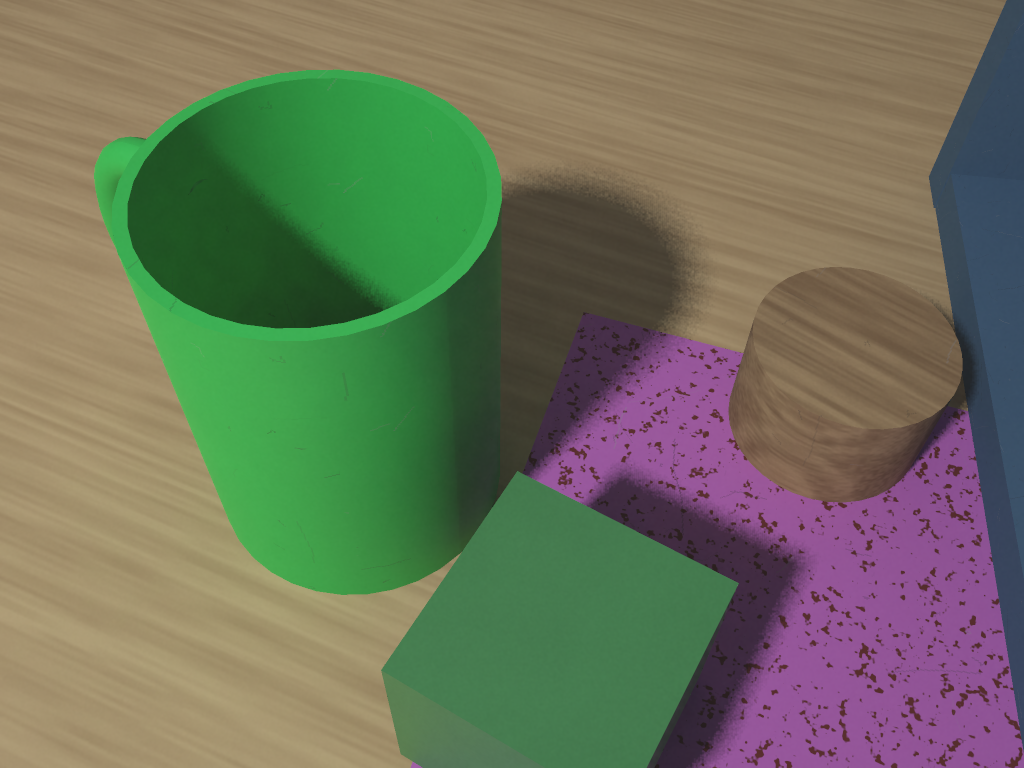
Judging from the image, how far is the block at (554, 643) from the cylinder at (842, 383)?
Going straight from the block at (554, 643) to the cylinder at (842, 383) covers 0.111 metres.
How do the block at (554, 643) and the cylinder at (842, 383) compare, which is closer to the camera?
Out of the block at (554, 643) and the cylinder at (842, 383), closest to the camera is the block.
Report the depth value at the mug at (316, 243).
The depth of the mug at (316, 243) is 0.275 metres.
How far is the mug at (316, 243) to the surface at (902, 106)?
A string stretched from the mug at (316, 243) to the surface at (902, 106) would measure 0.240 metres.
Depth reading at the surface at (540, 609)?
Relative to the camera, the surface at (540, 609) sits at a depth of 0.216 metres.
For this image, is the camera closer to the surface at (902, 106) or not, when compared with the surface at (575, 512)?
Nope
